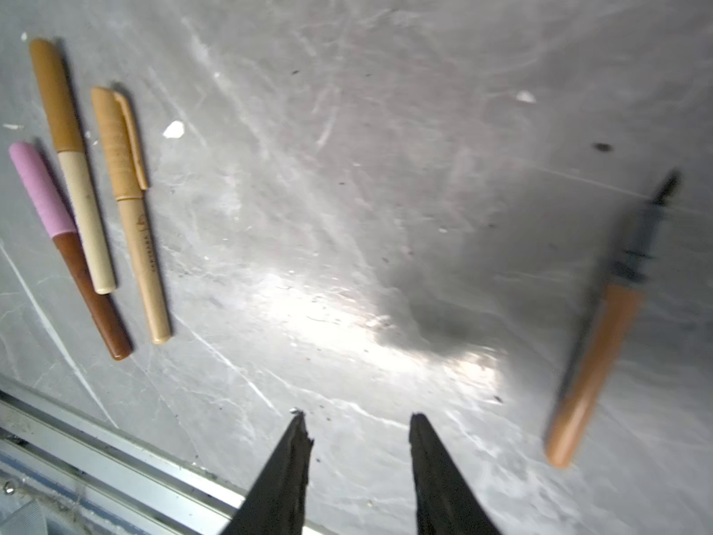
**which is further from the gripper's fingertips, the orange-brown plastic barrel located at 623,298 or the brown cap located at 50,73? give the object's name.**
the brown cap

**Does a move to the right take the gripper away from the pink cap located at 26,158? Return a boolean.**
true

**Seen from the camera, does the pink cap located at 26,158 appear farther or closer than the orange-brown plastic barrel?**
farther

**For the pink cap located at 26,158 to reach the brown cap located at 50,73, which vertical direction in the image does it need to move?**
up

